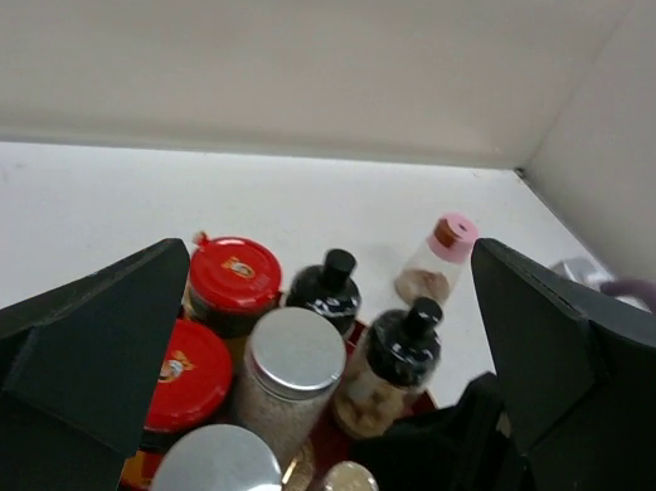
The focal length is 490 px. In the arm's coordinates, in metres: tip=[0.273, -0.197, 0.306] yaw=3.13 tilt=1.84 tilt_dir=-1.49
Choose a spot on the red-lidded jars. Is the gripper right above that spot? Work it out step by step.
Red-lidded jars: pixel (233, 271)
Spot straight below the gripper: (233, 472)
Error right in the picture ≈ -0.023 m
Error up in the picture ≈ 0.137 m
Picture right, in the arm's axes = (cos(yaw), sin(yaw)) = (cos(3.13), sin(3.13)) = (-1.000, 0.012)
Picture up, in the arm's axes = (-sin(yaw), cos(yaw)) = (-0.012, -1.000)
Move = error right × picture right + error up × picture up = -0.023 × (-1.000, 0.012) + 0.137 × (-0.012, -1.000) = (0.021, -0.137) m
New position = tip + move = (0.273, -0.197) + (0.021, -0.137) = (0.294, -0.334) m
Distance to move = √(0.021² + (-0.137)²) = 0.139 m
Lined up (within 0.02 m)? 0.139 ≥ 0.02, so no
